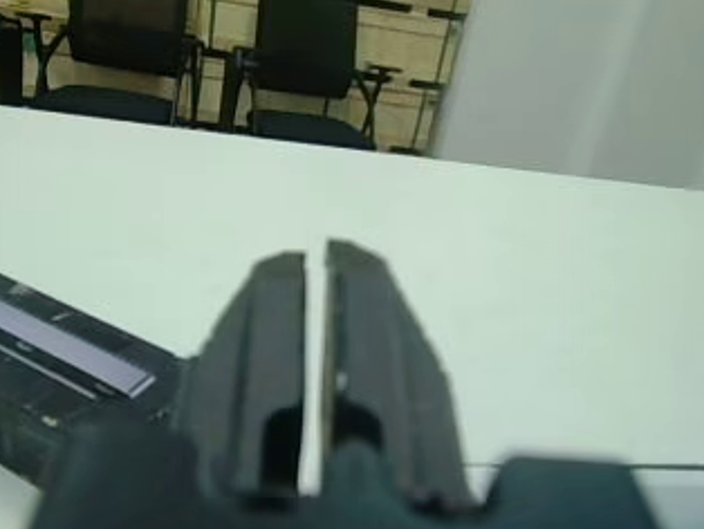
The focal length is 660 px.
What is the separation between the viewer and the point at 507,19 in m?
3.164

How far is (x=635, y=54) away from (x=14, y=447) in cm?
345.2

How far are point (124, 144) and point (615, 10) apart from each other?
3086 mm

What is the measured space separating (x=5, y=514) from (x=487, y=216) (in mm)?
436

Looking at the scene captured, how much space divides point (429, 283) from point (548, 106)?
10.221ft

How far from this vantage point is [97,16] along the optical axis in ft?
8.218

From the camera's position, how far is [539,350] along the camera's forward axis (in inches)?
13.72

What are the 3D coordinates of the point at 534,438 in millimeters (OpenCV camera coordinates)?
(76, 73, 276)

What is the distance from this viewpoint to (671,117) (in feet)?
10.739

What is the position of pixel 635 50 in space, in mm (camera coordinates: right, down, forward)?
(1282, -965, 3184)

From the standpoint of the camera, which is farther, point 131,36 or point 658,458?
point 131,36

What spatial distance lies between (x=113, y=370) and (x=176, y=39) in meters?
2.702

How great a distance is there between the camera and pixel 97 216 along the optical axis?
0.414 meters

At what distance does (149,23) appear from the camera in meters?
2.606

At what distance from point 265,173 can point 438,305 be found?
0.237 meters

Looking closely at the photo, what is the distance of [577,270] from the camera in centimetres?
46.8

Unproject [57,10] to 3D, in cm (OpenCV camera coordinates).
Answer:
(-114.2, -98.3, 258.3)

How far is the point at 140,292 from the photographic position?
330mm

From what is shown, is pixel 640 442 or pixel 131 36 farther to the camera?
pixel 131 36

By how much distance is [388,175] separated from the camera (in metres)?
0.609
